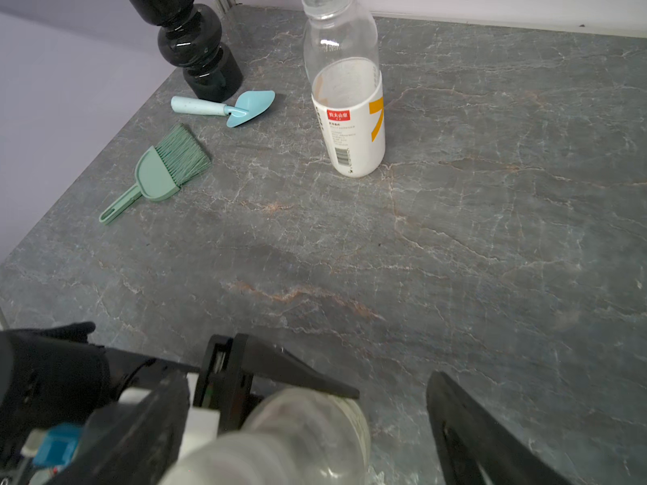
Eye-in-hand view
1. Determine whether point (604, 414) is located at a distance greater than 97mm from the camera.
Yep.
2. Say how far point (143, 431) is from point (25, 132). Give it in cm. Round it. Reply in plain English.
The distance of point (143, 431) from point (25, 132) is about 62cm.
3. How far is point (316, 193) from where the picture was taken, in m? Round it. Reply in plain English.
The distance between the lens and point (316, 193) is 0.34m.
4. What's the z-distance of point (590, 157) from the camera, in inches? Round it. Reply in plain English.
Point (590, 157) lies at roughly 11in from the camera.
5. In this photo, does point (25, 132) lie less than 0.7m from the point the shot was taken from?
Yep.
